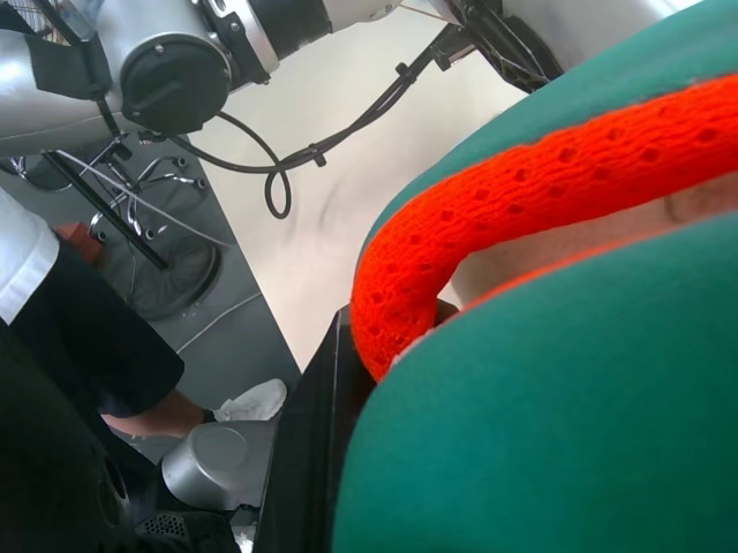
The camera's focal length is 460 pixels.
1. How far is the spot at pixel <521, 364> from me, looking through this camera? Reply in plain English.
The distance from the camera to the spot at pixel <521, 364> is 5.4 cm.
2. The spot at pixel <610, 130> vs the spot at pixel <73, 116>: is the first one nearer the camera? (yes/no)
Yes
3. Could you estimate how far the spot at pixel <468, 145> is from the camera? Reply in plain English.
From where the picture was taken, the spot at pixel <468, 145> is about 6.1 cm away.
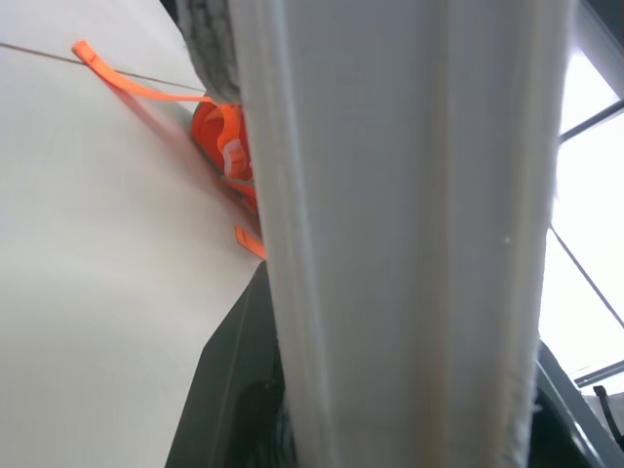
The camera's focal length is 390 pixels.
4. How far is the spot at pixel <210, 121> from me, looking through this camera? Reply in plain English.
The distance from the camera to the spot at pixel <210, 121> is 38.8 cm.
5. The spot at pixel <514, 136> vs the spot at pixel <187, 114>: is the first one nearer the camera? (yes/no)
Yes
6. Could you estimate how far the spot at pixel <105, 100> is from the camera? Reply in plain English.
From where the picture was taken, the spot at pixel <105, 100> is about 29.0 cm away.
